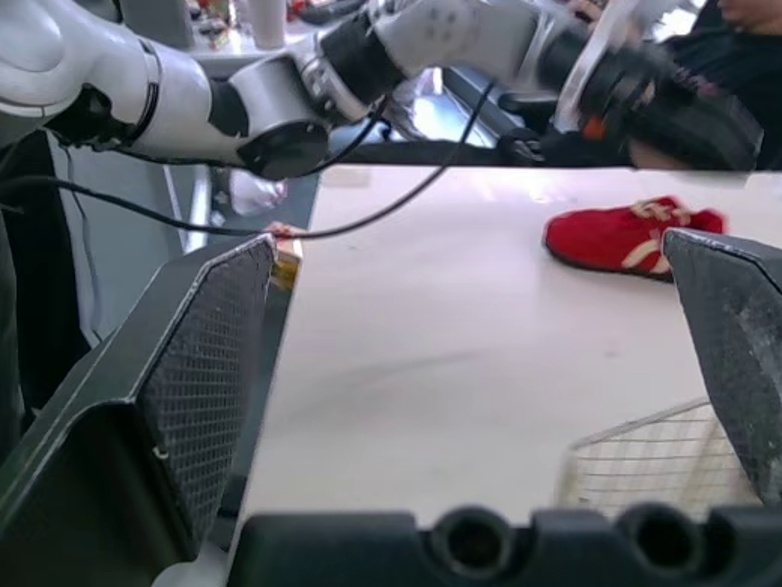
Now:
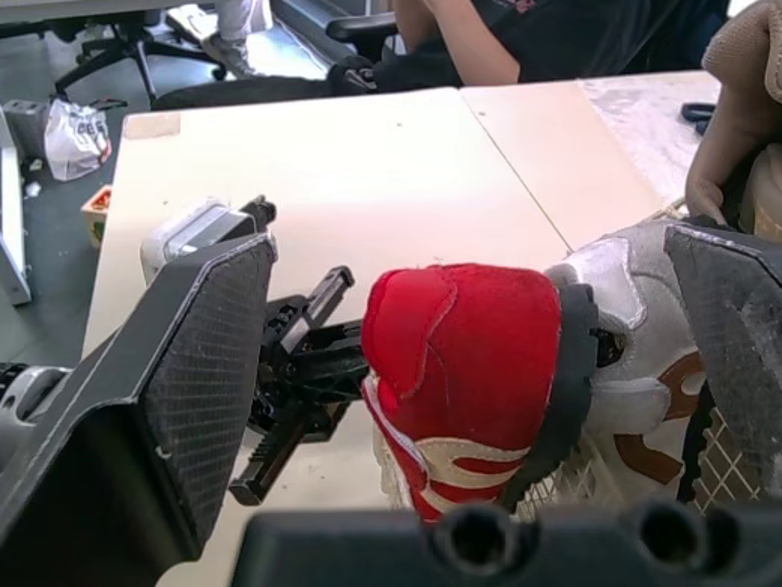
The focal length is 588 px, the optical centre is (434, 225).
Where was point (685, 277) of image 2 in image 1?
on the gripper
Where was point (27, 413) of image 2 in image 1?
hidden
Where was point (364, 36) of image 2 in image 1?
[532, 110]
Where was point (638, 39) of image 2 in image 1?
out of view
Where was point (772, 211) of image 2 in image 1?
out of view
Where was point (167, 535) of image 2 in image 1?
on the gripper
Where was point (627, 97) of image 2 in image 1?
out of view
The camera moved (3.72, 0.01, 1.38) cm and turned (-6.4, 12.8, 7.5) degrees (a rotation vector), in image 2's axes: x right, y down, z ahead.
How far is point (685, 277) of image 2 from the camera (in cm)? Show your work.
Same point in image 1: it moves with the camera, so can't triangulate
Depth by eye ≈ 10.0 cm
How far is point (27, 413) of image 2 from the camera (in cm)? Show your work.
Same point in image 1: hidden, so can't triangulate
Depth by eye ≈ 32.0 cm
